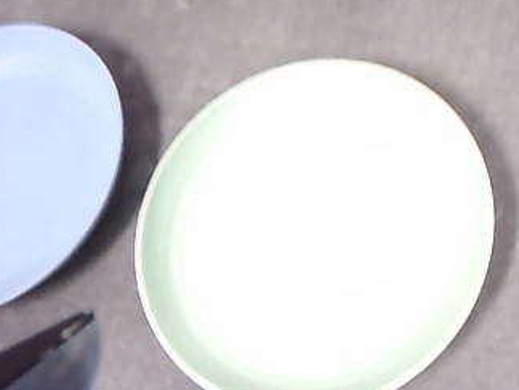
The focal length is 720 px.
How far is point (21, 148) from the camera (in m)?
0.482
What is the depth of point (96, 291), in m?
0.434
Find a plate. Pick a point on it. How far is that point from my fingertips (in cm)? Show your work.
Where the fingertips would meet: at (351, 331), depth ≈ 13.4 cm
Plate: at (316, 222), depth ≈ 41.6 cm
Forward = object depth − fingertip depth = 41.6 − 13.4 = 28.2 cm
Right of the fingertips ≈ -2.1 cm
Down from the fingertips ≈ -0.8 cm
Distance = √(forward² + right² + down²) = √(28.2² + (-2.1)² + (-0.8)²) = 28.3 cm
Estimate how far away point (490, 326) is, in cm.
37.4
